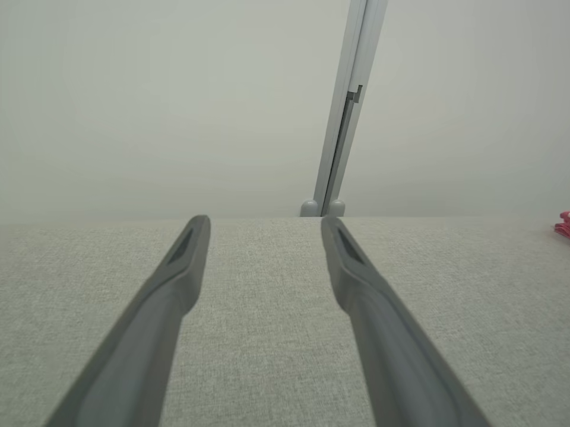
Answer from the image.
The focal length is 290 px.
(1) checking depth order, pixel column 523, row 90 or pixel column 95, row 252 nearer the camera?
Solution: Pixel column 95, row 252
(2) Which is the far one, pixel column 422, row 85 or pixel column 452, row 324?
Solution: Pixel column 422, row 85
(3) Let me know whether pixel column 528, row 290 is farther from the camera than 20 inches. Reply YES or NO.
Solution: NO
